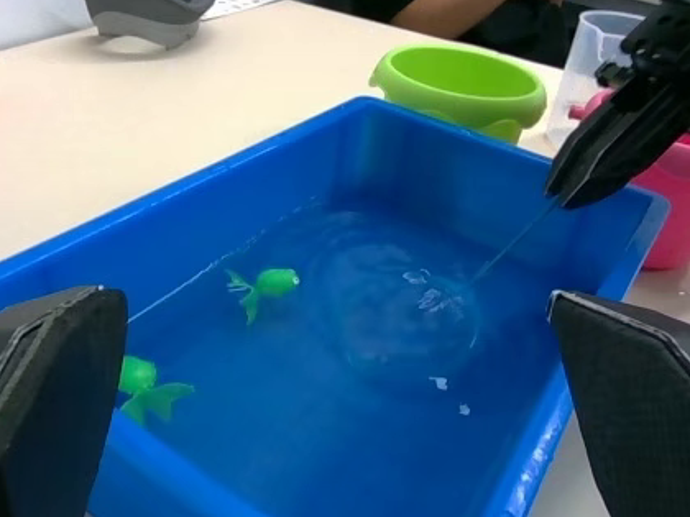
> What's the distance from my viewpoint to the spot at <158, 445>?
~0.180 metres
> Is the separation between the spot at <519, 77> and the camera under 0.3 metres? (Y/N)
N
